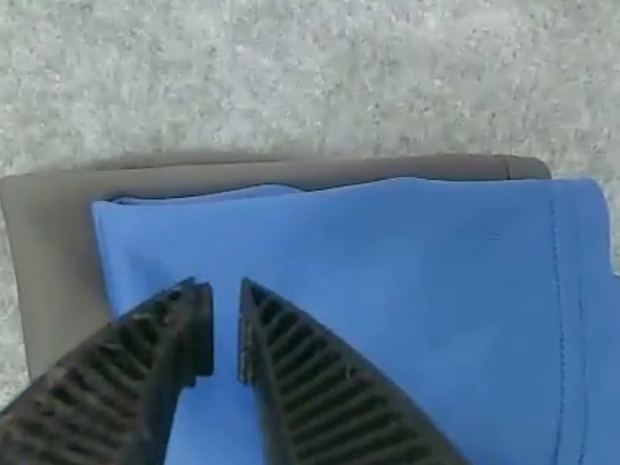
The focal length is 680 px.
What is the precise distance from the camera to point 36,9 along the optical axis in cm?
21.2

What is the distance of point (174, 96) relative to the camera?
22.4cm

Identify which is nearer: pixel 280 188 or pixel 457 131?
pixel 280 188

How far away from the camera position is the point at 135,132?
0.22 metres

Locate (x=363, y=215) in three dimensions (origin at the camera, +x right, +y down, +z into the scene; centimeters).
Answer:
(1.5, -0.5, 19.8)

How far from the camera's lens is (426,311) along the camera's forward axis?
0.666 ft

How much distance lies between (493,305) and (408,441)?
120mm

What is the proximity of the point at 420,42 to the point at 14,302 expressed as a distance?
0.16 m

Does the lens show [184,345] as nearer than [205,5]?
Yes

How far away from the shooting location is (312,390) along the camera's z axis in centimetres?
10.4

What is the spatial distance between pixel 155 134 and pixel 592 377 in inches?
6.09

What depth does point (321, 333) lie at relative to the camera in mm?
118

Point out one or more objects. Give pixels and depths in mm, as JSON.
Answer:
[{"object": "folded blue shirt", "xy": [411, 320], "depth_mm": 202}, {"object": "folded dark brown shirt", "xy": [51, 254], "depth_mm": 206}]

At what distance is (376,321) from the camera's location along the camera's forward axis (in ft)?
0.66

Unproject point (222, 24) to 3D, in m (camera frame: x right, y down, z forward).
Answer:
(-0.030, -0.070, 0.227)

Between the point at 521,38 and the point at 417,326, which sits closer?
the point at 417,326

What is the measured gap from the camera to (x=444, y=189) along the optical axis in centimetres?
20.2

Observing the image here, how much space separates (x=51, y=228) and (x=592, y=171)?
0.19m
